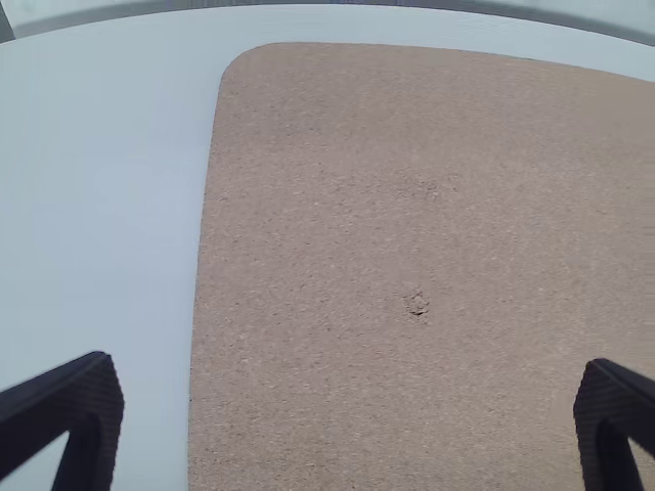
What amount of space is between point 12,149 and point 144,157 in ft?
0.368

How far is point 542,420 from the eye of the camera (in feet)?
0.931

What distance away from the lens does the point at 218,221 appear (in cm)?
31.3

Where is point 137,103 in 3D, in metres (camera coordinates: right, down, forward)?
(-0.145, -0.102, 0.342)

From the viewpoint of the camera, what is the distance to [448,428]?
0.280 m

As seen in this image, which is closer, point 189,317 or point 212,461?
point 212,461

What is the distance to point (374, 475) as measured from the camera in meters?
0.267

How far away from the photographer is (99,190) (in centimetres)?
31.6

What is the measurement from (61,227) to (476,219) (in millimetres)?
253

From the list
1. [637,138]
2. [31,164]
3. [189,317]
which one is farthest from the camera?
[637,138]

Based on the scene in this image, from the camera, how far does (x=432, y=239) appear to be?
31.8 cm

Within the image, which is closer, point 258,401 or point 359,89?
point 258,401

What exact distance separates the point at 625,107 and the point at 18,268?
0.444 metres

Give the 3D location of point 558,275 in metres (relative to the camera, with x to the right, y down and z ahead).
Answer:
(0.122, 0.012, 0.317)

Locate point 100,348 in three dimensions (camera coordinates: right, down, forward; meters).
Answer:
(-0.140, 0.051, 0.281)

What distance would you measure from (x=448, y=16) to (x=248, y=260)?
0.799 feet

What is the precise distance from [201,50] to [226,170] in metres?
0.106

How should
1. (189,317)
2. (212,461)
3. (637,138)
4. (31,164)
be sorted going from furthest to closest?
(637,138) > (31,164) > (189,317) > (212,461)

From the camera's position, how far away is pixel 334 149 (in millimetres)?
336

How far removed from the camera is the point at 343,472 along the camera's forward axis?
267mm

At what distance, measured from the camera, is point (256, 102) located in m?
0.346

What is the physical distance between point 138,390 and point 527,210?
0.249 metres
